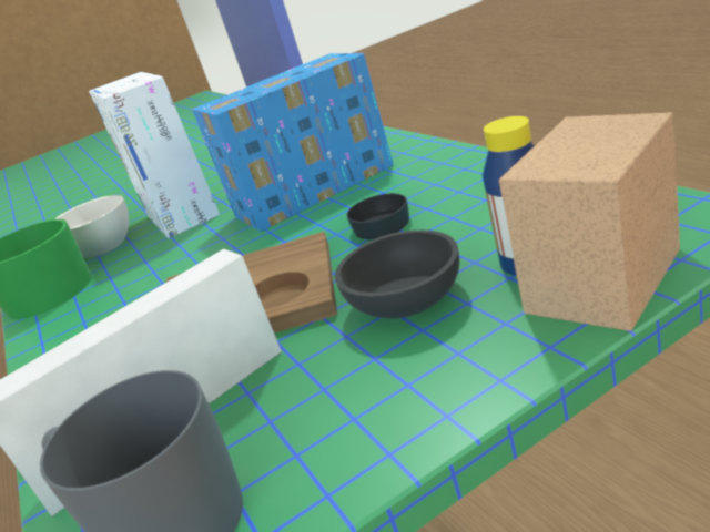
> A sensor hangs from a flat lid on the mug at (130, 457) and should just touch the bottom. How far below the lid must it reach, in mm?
67
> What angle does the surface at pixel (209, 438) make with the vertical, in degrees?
2
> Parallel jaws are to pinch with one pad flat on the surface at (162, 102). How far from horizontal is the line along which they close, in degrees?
0
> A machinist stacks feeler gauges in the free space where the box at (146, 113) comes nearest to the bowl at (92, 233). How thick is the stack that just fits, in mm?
21
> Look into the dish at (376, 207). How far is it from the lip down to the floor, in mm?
17
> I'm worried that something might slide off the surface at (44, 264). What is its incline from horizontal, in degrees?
86
